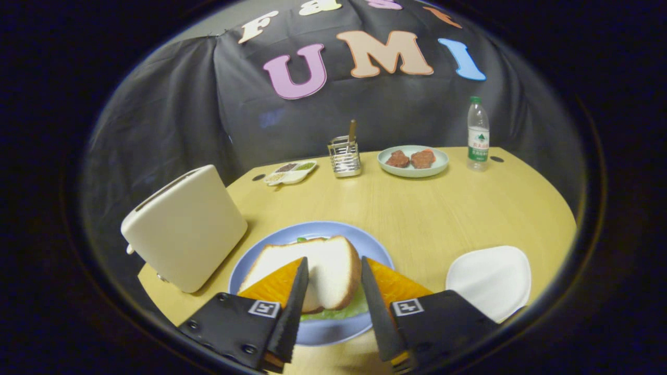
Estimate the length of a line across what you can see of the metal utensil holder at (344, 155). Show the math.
True size ≈ 8.1 cm
Opposite edges: (330, 159), (358, 153)
Apparent size = sqrt((358 - 330)^2 + (159 - 153)^2) = 29 px
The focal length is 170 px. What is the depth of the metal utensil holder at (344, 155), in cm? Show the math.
Distance = focal length * true size / apparent size = 170 * 8.1 / 29 = 47.5 cm
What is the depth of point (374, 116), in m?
0.649
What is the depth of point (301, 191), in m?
0.448
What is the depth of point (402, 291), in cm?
8.2
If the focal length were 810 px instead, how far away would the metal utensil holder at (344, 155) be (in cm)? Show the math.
Distance = focal length * true size / apparent size = 810 * 8.1 / 29 = 226.2 cm
